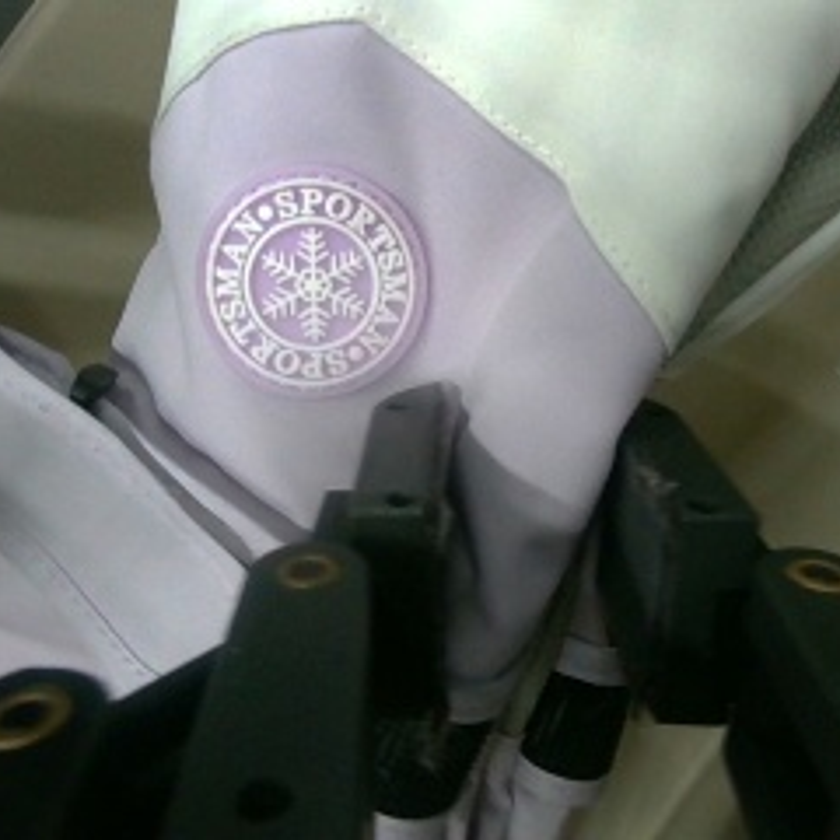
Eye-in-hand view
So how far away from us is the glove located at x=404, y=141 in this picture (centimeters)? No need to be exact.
9

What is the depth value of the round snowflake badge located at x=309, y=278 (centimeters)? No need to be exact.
9

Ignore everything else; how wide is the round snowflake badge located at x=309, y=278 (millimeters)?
25

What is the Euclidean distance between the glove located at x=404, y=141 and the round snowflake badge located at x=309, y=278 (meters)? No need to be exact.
0.02

